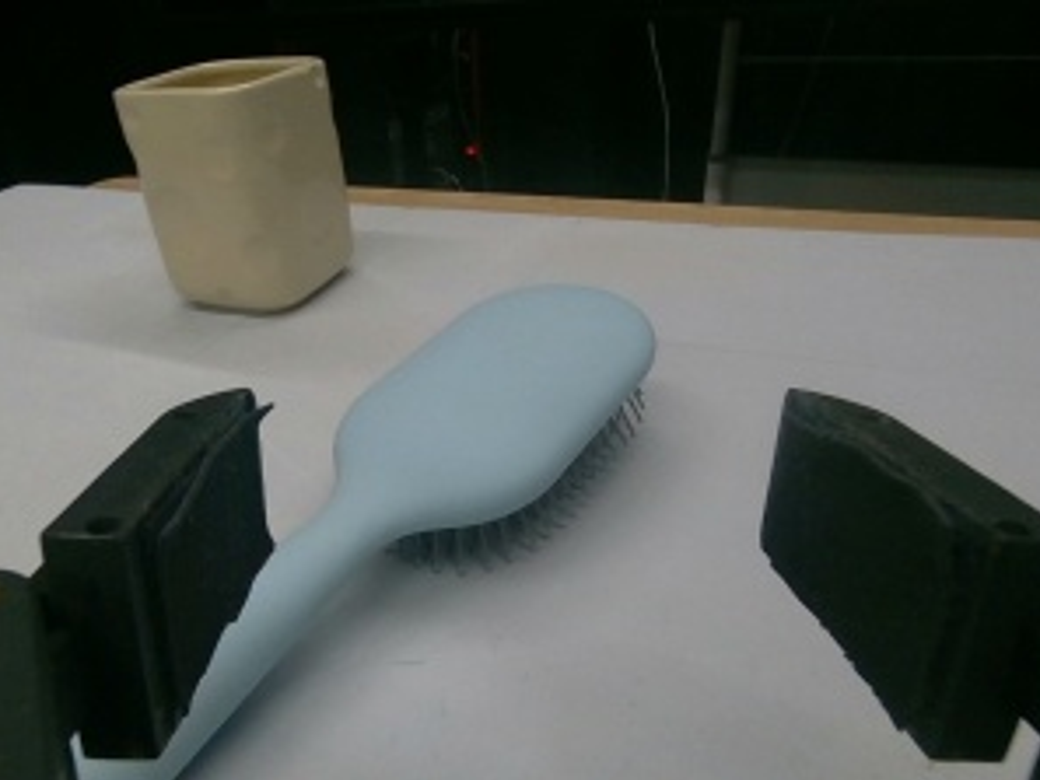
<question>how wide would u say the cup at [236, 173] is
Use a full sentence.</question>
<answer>For the cup at [236, 173], the width is 9.1 cm.</answer>
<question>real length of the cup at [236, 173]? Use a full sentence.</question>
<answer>Based on the photo, the length of the cup at [236, 173] is estimated at 13.3 cm.</answer>
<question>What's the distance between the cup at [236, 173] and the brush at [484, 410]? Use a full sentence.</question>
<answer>In the real scene, the cup at [236, 173] and the brush at [484, 410] are separated by 19.3 cm, point to point.</answer>
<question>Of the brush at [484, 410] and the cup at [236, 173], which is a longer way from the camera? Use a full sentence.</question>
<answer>From the camera's viewpoint, the farther of the brush at [484, 410] and the cup at [236, 173] is the cup.</answer>
